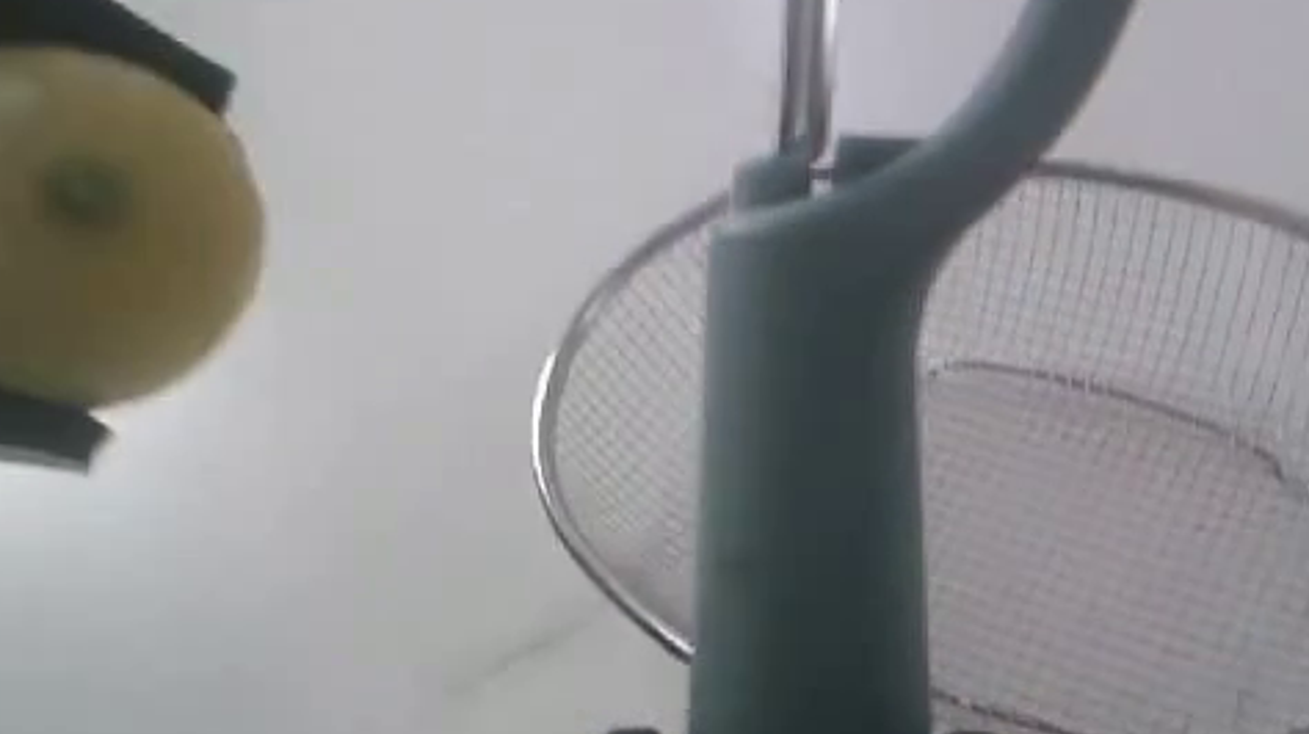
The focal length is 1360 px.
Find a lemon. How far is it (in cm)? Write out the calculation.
Pixel: (86, 202)
Edge pixels: (86, 53), (86, 407)
Size in pixels = 407 - 53 = 354 px
Real size ≈ 4.8 cm
Distance = focal length · real size / size in pixels = 1360 · 4.8 / 354 = 18.4 cm
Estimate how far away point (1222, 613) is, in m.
0.392
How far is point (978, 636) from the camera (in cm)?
40.4
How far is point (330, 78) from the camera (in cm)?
65.0
